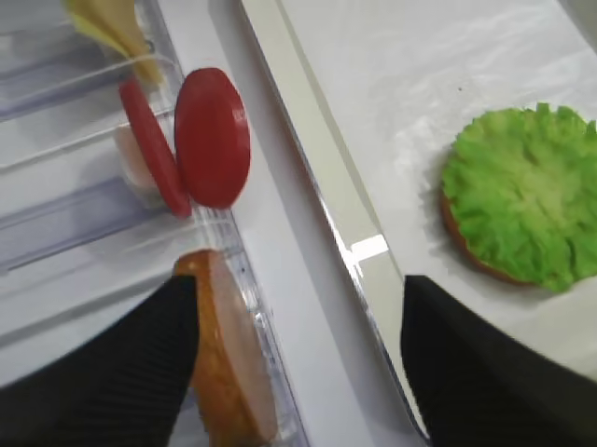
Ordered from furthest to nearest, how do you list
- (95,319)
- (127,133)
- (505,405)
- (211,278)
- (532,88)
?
1. (532,88)
2. (95,319)
3. (127,133)
4. (211,278)
5. (505,405)

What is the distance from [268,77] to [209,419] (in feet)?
0.774

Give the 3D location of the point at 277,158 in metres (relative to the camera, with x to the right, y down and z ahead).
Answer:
(-0.015, -0.030, 0.317)

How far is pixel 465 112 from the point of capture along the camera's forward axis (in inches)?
12.78

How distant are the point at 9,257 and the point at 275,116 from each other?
197 mm

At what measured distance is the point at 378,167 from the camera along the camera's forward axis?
312 mm

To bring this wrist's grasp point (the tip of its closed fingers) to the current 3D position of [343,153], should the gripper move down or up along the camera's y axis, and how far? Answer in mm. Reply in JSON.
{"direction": "up", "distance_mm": 62}

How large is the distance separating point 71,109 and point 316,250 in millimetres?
203

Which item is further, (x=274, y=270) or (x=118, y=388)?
(x=274, y=270)

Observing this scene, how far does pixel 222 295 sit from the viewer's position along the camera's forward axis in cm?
21.2

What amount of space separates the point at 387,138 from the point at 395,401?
169mm

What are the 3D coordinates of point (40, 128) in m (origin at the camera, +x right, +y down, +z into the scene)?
(-0.183, -0.052, 0.325)

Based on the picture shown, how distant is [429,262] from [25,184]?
27.3 cm

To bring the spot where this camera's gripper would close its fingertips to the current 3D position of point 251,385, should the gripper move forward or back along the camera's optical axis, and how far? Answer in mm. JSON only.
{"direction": "forward", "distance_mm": 82}

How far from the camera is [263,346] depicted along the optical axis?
271 millimetres

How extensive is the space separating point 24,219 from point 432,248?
0.267 meters

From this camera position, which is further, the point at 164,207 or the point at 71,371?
the point at 164,207

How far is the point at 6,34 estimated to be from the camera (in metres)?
0.350

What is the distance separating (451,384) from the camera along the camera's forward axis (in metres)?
0.089

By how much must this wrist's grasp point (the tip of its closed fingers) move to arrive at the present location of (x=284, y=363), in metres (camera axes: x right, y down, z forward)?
(-0.010, 0.068, 0.152)

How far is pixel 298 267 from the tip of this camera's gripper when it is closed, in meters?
0.171

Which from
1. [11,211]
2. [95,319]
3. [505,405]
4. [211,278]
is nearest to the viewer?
[505,405]

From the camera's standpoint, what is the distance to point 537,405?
62 millimetres

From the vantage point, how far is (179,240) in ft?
0.978

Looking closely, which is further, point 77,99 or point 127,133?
point 77,99

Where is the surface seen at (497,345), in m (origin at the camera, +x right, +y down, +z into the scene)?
(0.035, 0.026, 0.082)

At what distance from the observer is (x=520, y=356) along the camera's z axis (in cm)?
7.8
